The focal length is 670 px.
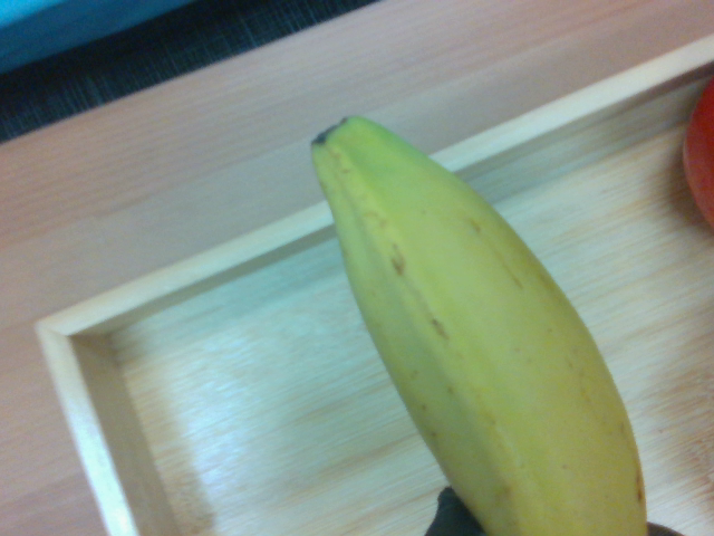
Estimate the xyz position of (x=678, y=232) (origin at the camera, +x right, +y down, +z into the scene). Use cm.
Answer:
(12.6, -1.1, 27.0)

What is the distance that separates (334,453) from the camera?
256 mm

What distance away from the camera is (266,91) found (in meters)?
0.28

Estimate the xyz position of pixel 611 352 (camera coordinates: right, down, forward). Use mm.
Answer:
(98, 35, 263)

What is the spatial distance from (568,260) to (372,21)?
12.7 cm

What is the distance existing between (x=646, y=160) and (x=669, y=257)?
0.131 ft

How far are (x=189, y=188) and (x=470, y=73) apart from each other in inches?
4.90

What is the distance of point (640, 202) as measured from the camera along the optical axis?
27.1 centimetres

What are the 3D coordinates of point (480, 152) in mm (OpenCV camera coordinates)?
(45, -41, 251)

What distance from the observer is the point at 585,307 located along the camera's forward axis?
0.870 feet

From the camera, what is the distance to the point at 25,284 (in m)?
0.27

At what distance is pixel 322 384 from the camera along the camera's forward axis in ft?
0.85

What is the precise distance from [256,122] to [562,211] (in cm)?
12.9

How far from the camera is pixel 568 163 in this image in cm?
27.1

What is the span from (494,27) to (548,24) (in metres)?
0.02

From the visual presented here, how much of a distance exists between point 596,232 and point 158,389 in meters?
0.18

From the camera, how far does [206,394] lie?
0.26m

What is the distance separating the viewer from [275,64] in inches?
11.05
